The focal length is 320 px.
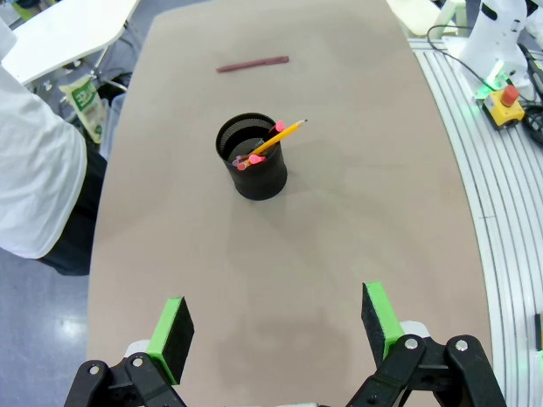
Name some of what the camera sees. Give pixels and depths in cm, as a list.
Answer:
- yellow pencil [282,135]: 36.2 cm
- red stop button [505,97]: 53.5 cm
- pen holder [253,155]: 35.8 cm

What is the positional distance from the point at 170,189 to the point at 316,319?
0.977 feet

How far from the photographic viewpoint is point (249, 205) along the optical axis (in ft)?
1.520

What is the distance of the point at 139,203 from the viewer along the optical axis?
1.607 feet

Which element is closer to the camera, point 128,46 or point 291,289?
point 291,289

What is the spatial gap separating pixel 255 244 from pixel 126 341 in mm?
244

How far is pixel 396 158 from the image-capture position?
46.2 centimetres

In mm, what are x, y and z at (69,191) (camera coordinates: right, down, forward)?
(-422, -27, 571)

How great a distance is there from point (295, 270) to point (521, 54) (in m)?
0.768

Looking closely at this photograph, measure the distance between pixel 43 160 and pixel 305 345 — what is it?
1.860 ft

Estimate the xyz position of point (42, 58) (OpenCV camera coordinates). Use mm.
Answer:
(-764, -493, 784)

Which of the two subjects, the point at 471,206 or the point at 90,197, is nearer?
the point at 471,206

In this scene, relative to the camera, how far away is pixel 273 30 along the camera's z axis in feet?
2.032

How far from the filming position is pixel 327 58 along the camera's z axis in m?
0.564

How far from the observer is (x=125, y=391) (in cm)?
8.6

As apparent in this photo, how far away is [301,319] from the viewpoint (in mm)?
390

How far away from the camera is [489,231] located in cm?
52.1

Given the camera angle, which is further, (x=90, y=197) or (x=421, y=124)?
(x=90, y=197)
